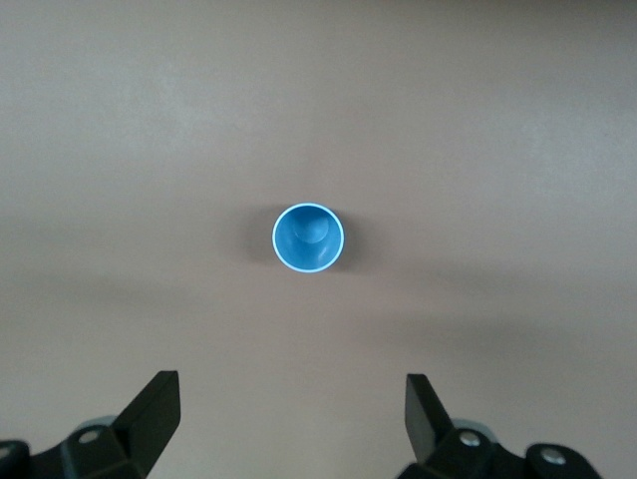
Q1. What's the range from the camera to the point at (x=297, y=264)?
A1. 45.6 cm.

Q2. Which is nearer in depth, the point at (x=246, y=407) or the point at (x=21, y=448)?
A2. The point at (x=21, y=448).

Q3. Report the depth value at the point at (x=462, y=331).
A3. 54.6 cm.

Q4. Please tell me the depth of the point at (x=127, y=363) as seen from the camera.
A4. 57.4 cm.

